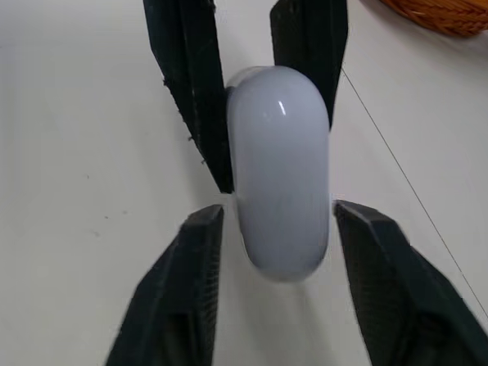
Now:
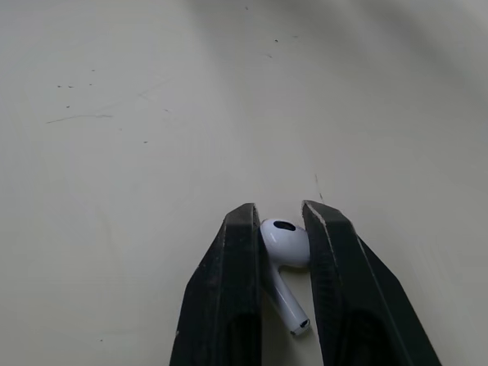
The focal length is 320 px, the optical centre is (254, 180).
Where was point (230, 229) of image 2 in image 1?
on the gripper
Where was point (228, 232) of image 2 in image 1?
on the gripper
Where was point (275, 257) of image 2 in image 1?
moved
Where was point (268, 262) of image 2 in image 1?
moved
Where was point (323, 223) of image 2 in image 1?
on the gripper
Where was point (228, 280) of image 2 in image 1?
on the gripper
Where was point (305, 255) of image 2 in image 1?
moved
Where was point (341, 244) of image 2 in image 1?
on the gripper
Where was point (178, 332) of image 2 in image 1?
on the gripper
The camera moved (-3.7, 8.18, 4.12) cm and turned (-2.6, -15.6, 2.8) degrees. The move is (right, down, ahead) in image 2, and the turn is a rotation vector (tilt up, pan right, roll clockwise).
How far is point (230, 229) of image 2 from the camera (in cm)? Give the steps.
Match in image 1: it moves with the camera, so can't triangulate
Estimated depth ~ 7.6 cm
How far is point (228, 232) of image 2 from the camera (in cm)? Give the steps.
Match in image 1: it moves with the camera, so can't triangulate
Estimated depth ~ 7.5 cm
